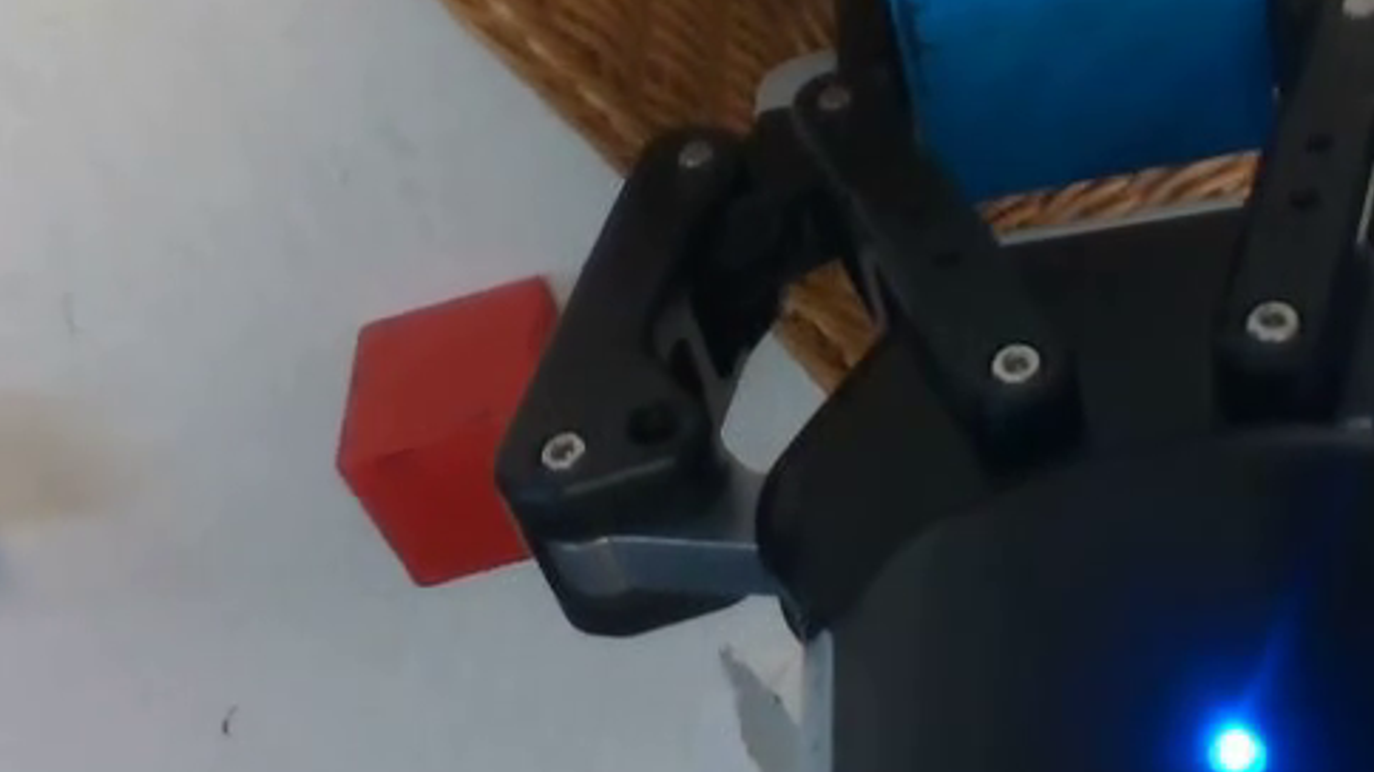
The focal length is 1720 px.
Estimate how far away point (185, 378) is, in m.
0.452
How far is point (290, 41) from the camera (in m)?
0.391
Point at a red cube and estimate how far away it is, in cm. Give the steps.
Pixel: (444, 370)
Edge pixels: (422, 583), (457, 299)
Size in pixels = sqrt((457 - 422)**2 + (583 - 299)**2) = 286 px
Actual size ~ 7.2 cm
Depth = focal length * actual size / size in pixels = 1720 * 7.2 / 286 = 43.3 cm
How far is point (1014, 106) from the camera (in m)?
0.203
